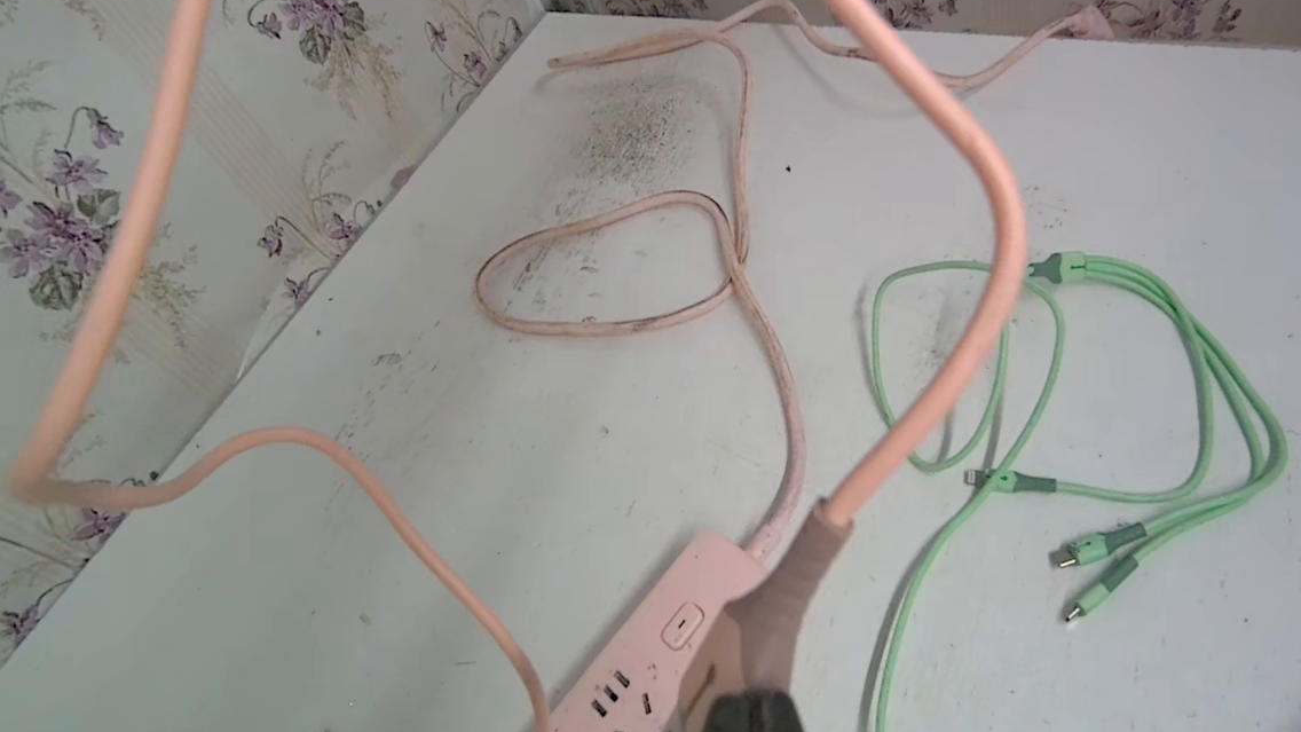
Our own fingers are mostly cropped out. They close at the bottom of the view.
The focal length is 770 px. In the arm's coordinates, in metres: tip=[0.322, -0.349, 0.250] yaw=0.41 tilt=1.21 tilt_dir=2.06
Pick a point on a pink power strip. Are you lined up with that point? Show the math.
Pink power strip: at (612, 714)
Going straight down, the gripper lands at: (757, 730)
Error right in the picture ≈ -0.106 m
Error up in the picture ≈ 0.062 m
Picture right, in the arm's axes = (cos(yaw), sin(yaw)) = (cos(0.41), sin(0.41)) = (0.917, 0.399)
Picture up, in the arm's axes = (-sin(yaw), cos(yaw)) = (-0.399, 0.917)
Move = error right · picture right + error up · picture up = -0.106 · (0.917, 0.399) + 0.062 · (-0.399, 0.917) = (-0.122, 0.015) m
Target = tip + move = (0.322, -0.349) + (-0.122, 0.015) = (0.200, -0.334) m
Distance to move = √((-0.122)² + 0.015²) = 0.123 m
Lined up (within 0.02 m)? 0.123 ≥ 0.02, so no
